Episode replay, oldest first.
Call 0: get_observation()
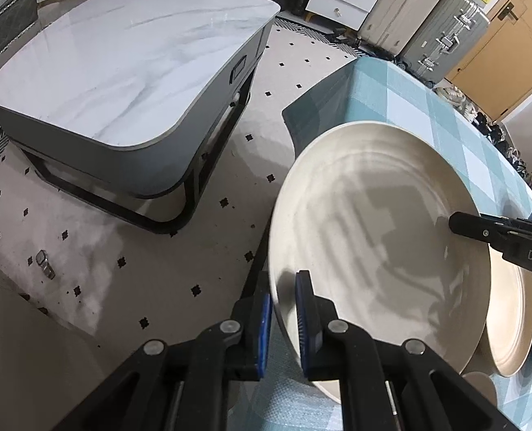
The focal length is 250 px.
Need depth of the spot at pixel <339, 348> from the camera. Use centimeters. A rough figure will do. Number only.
7
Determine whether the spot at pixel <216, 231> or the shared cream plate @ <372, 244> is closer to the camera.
shared cream plate @ <372, 244>
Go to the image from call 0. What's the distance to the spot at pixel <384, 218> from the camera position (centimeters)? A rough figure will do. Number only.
16
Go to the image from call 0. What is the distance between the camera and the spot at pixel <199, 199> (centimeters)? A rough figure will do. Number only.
62
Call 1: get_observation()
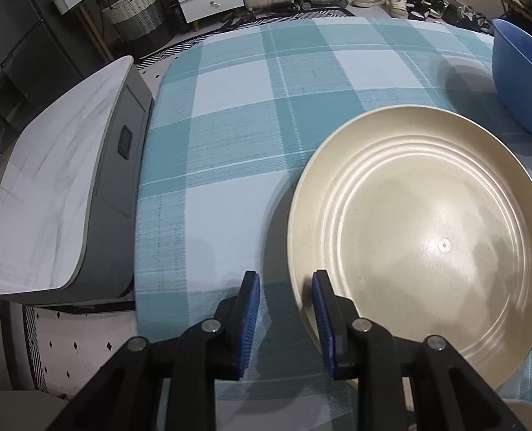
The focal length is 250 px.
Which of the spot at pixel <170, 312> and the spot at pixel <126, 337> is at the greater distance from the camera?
spot at pixel <126, 337>
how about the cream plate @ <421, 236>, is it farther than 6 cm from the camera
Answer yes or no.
Yes.
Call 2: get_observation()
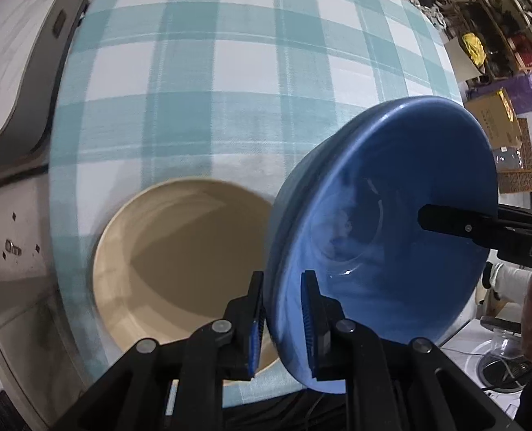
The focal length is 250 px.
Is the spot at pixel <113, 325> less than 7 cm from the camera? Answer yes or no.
No.
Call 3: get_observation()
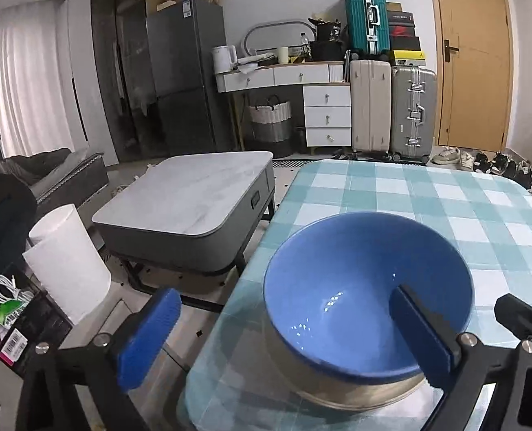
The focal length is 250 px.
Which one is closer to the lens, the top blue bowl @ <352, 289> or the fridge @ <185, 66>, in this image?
top blue bowl
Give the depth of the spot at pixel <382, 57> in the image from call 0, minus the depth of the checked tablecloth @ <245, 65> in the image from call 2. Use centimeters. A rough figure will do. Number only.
92
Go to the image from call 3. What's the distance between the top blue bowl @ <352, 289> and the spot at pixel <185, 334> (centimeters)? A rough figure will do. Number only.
71
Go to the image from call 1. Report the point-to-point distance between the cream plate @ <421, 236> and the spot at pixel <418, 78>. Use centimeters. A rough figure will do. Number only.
17
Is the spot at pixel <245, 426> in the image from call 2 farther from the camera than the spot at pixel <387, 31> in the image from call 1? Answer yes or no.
Yes.
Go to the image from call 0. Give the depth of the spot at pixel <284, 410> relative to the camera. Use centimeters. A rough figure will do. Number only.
12
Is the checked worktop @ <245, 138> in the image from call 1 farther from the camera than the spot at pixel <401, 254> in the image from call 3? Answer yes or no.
No.
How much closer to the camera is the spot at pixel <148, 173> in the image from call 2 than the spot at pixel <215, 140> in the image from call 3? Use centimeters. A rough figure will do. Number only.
177
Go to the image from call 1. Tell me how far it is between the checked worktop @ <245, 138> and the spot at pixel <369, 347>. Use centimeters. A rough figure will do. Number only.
17
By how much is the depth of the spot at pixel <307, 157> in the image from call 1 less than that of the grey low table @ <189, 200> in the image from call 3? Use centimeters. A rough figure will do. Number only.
61
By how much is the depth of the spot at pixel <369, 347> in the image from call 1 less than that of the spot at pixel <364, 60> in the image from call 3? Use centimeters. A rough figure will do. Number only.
131
